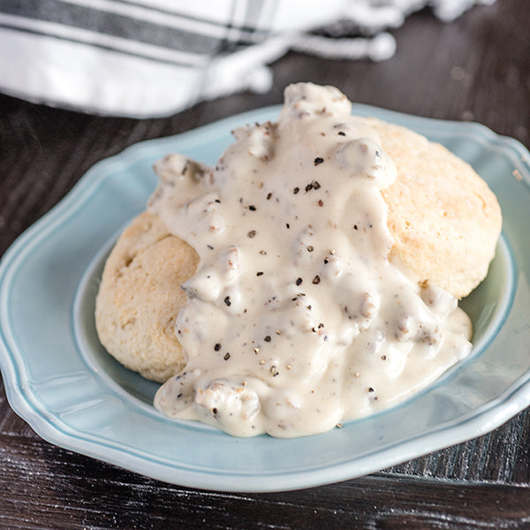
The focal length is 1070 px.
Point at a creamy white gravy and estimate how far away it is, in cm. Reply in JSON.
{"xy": [298, 279], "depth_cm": 38.9}
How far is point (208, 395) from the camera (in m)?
0.368
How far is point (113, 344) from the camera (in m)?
0.422
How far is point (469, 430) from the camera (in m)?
0.357
